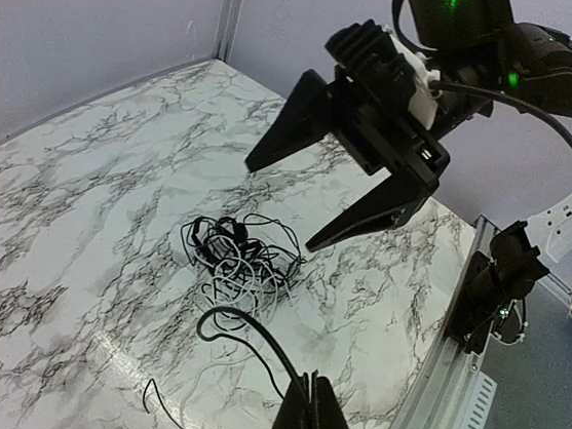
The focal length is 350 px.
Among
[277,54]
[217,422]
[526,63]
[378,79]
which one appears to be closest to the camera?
[378,79]

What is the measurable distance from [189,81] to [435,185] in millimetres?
628

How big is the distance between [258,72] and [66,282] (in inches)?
25.57

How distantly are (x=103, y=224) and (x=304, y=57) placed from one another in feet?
1.755

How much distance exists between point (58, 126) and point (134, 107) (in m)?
0.147

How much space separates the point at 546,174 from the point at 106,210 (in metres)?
0.732

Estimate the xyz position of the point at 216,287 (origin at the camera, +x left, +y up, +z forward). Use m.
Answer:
(0.083, -0.087, 0.399)

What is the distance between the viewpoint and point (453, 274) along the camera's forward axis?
1.659ft

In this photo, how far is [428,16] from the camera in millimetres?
191

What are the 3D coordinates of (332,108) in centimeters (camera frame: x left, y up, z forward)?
(-3.2, 7.4, 23.3)

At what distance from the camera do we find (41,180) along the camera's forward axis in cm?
42.9

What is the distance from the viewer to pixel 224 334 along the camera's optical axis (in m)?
0.366

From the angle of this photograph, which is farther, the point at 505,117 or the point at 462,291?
the point at 505,117

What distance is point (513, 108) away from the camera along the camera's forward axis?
49.8 cm

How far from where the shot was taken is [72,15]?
1.449 feet

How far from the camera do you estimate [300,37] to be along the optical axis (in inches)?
26.89

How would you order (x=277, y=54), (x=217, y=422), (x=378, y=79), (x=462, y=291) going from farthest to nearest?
(x=277, y=54) > (x=462, y=291) > (x=217, y=422) > (x=378, y=79)

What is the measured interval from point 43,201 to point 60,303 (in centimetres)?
16.2

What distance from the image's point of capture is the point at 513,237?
39.7 cm

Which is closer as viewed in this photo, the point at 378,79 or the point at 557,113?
the point at 378,79

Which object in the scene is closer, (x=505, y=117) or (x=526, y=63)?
(x=526, y=63)

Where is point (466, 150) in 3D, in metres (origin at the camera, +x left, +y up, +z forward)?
(-0.344, 0.123, 0.592)

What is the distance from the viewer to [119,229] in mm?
417
